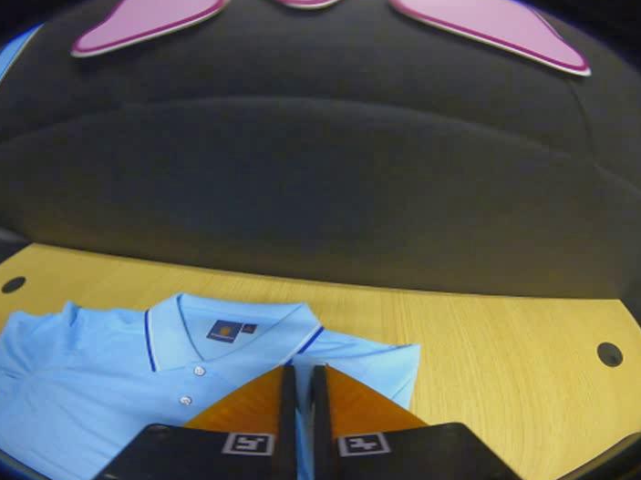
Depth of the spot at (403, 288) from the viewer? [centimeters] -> 32.1 cm
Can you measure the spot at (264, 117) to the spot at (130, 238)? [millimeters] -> 265 mm
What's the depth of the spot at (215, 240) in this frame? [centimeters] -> 29.1 cm
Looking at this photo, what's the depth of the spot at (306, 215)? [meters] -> 0.246 m
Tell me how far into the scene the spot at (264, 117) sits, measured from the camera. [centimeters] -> 17.3 cm
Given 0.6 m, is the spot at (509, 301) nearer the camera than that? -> Yes
